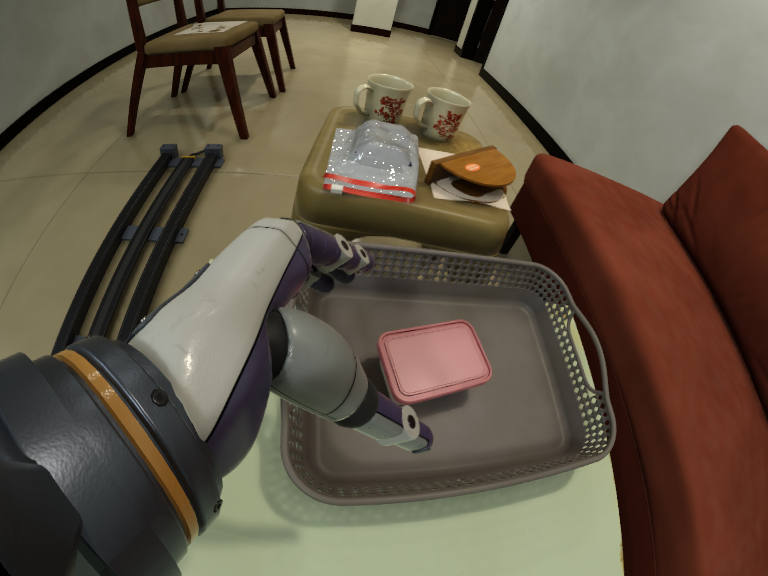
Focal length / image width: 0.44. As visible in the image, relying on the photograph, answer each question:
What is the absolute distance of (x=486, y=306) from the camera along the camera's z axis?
1.643 ft

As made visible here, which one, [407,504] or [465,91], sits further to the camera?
[465,91]

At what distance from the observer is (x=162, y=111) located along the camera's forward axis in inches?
53.61

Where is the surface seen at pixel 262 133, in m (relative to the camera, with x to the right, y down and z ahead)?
(-0.552, -0.702, 1.339)

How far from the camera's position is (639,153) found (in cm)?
121.5

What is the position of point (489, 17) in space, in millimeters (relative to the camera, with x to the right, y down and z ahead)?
(1282, -3288, 2985)

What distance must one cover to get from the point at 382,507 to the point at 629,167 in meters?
1.796

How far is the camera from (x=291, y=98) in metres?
1.632

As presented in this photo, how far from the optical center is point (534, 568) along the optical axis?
0.890 feet

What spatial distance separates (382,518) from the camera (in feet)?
0.964

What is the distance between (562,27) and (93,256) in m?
2.940

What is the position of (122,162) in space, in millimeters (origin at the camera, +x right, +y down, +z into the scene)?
(-1126, -541, 1059)

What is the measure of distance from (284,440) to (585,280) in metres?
0.745

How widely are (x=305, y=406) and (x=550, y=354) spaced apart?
17.84 inches

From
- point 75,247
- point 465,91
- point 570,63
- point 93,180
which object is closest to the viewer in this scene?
point 75,247

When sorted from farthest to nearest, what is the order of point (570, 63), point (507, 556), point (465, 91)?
point (465, 91)
point (570, 63)
point (507, 556)

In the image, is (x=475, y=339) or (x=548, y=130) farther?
(x=548, y=130)

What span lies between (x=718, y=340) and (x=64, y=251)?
2039 mm

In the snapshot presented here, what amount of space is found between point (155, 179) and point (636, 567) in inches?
70.62

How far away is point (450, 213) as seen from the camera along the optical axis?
1.623 ft

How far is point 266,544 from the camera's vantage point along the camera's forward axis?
251mm

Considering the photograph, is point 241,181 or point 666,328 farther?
point 241,181

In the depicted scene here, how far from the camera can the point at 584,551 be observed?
0.937 ft
